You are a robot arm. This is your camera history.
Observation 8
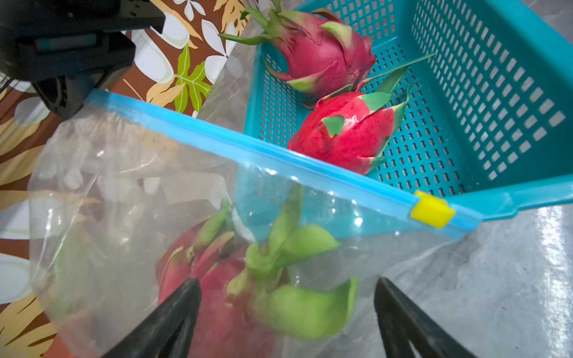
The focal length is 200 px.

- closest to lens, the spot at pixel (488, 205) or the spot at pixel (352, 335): The spot at pixel (488, 205)
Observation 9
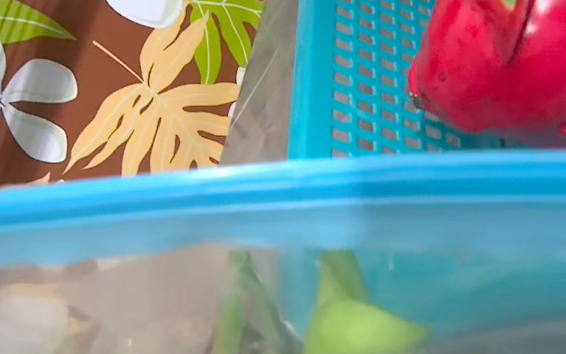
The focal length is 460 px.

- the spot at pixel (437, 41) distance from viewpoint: 177mm
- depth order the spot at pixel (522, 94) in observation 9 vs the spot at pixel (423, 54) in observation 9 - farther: The spot at pixel (423, 54) in observation 9
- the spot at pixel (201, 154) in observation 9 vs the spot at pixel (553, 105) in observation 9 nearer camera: The spot at pixel (553, 105) in observation 9
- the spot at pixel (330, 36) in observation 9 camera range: 244mm
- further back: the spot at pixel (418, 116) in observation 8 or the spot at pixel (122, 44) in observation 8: The spot at pixel (418, 116) in observation 8
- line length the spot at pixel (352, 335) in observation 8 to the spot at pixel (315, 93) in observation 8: 277mm
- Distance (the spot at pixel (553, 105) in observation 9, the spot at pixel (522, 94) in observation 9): 12mm
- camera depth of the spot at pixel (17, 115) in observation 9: 545mm
